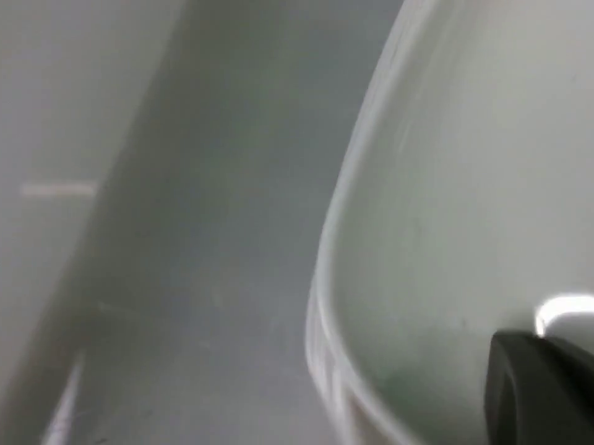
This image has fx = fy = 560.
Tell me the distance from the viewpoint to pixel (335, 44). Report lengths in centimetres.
Its depth is about 21.9 centimetres.
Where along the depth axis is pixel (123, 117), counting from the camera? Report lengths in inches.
I'd estimate 7.9 inches.
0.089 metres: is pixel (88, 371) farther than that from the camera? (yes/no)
Yes
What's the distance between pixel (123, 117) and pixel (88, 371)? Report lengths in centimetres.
Approximately 8.8 centimetres.
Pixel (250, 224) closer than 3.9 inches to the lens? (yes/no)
No
